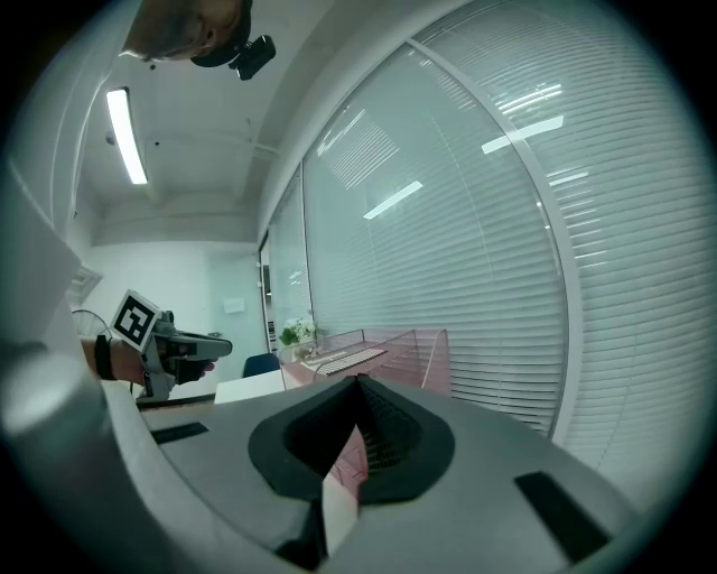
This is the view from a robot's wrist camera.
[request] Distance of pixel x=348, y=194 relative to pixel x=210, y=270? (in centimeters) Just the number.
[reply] 277.7
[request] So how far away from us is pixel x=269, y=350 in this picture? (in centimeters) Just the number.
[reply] 244.7
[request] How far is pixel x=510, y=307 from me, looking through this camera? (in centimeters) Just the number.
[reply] 31.5
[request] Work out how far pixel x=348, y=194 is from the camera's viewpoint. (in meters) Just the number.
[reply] 0.746
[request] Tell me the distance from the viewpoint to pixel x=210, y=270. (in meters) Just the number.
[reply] 2.213
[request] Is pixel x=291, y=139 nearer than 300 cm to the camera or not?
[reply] yep
